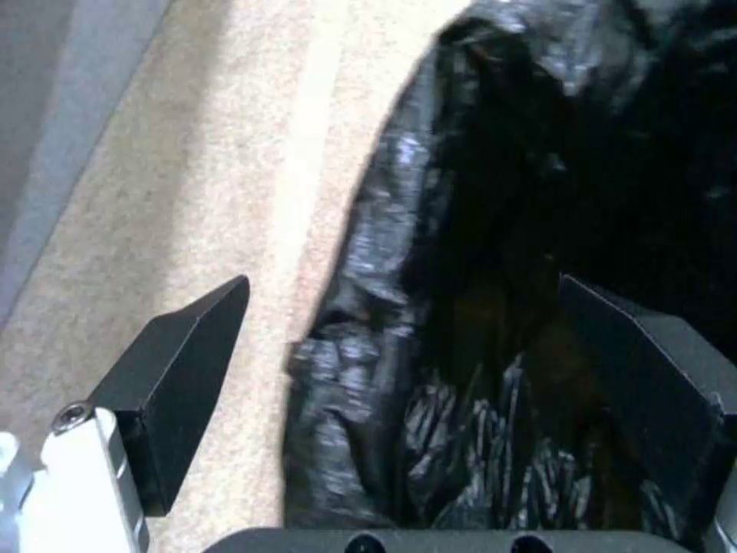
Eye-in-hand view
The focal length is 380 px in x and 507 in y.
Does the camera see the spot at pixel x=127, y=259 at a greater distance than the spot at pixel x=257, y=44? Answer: no
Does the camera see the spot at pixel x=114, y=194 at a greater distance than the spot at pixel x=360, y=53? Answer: no
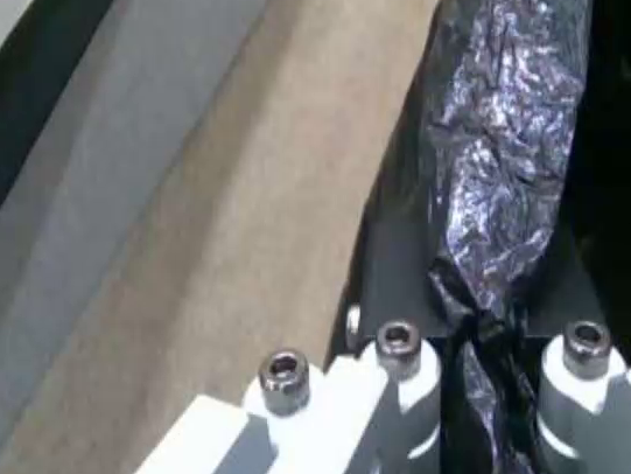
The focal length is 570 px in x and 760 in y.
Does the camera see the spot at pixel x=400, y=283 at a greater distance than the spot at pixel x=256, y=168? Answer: no
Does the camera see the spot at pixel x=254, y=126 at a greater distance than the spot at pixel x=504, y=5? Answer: yes
